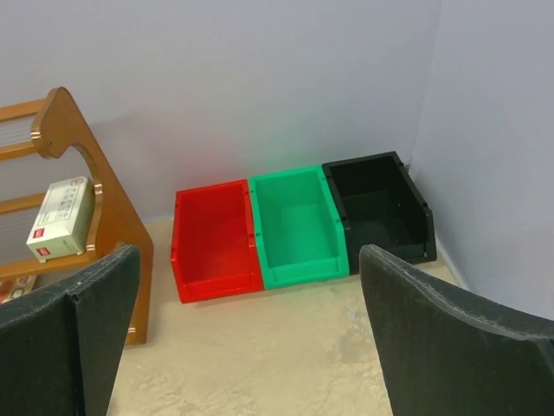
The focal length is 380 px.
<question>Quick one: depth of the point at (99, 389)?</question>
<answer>Maybe 10.6 centimetres.</answer>
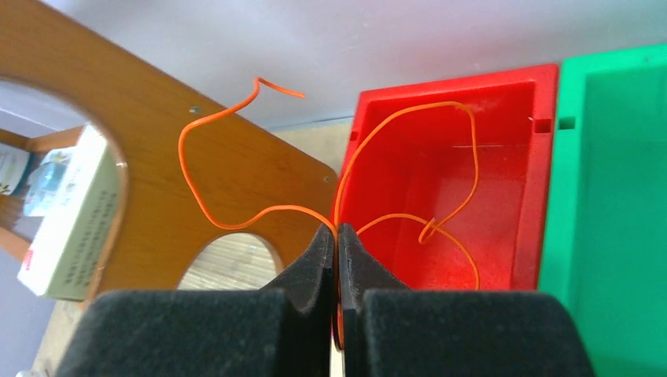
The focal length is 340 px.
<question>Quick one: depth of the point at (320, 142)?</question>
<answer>Maybe 35.6 centimetres.</answer>
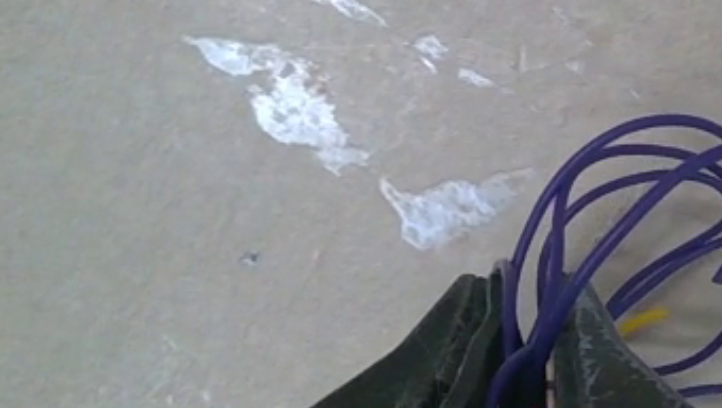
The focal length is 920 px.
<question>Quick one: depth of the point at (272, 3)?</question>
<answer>Maybe 19.3 centimetres.</answer>
